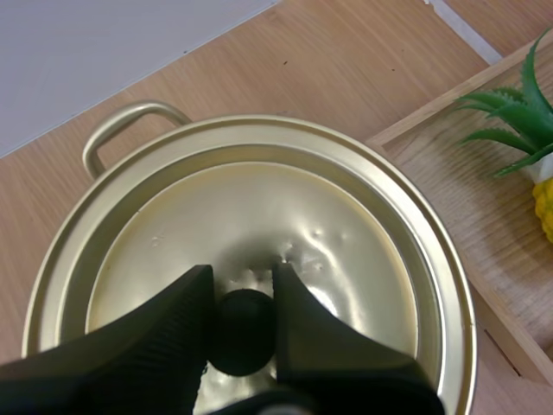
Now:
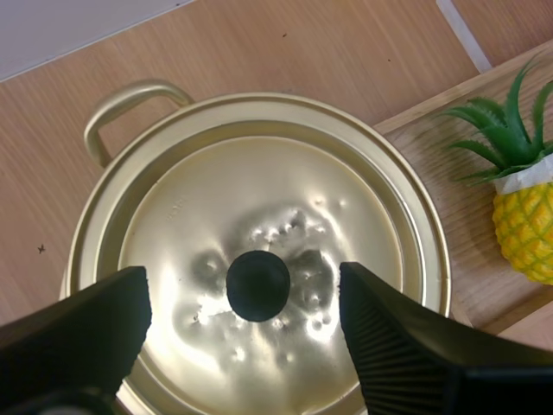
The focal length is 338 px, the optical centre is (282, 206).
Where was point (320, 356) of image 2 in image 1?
hidden
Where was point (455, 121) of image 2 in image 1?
[474, 117]
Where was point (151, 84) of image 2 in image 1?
[143, 103]
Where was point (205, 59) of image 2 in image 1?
[211, 94]
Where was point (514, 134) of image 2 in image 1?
[538, 112]
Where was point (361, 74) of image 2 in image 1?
[366, 87]
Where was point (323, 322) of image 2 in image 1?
hidden
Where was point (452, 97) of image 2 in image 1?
[464, 91]
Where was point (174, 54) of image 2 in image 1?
[183, 94]
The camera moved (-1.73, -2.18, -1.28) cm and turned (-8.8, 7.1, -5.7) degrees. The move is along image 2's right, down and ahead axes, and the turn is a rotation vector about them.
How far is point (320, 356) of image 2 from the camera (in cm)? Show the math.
In image 1: hidden, so can't triangulate
Depth ≈ 15.1 cm
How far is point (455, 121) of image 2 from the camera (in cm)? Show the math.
In image 1: (474, 117)
Lens distortion: small
Corrected for the turn = (474, 117) rotated by (8.8, -7.1, 5.7) degrees = (440, 84)
Disparity in y = 84 - 121 = -37 px
Pixels from centre = 84 - 206 = -122 px
Depth = (focal length × move down - pixels from centre × move ahead) / disparity = (338 × (-2.18) - (-122) × (-1.28)) / (-37) = (-736.84 - 156.16) / (-37) = -893 / (-37) = 24.1 cm
